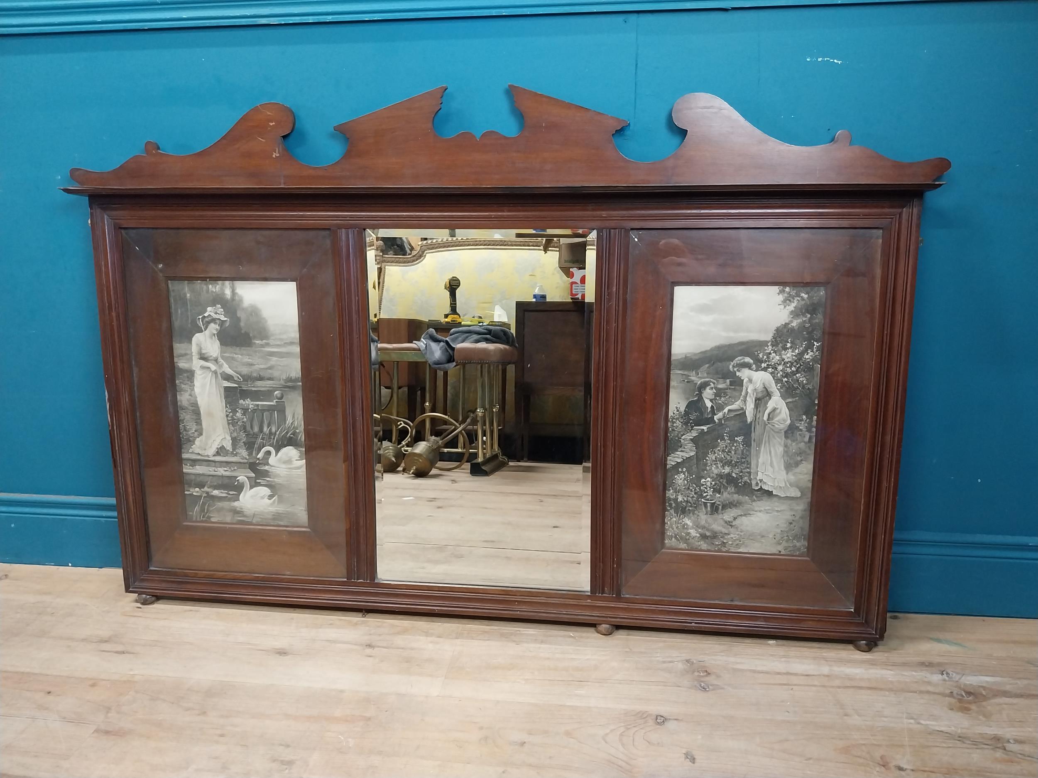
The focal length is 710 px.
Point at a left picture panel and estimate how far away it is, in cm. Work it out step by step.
Location: (239, 401)
Edges: (226, 230), (251, 573)
Size in the image = √((251 − 226)² + (573 − 230)²) = 344 px
True size ≈ 55.0 cm
Distance from the camera = focal length × true size / size in the image = 710 × 55.0 / 344 = 113.5 cm
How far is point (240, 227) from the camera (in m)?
1.09
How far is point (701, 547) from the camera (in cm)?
108.4
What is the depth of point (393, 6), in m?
1.15
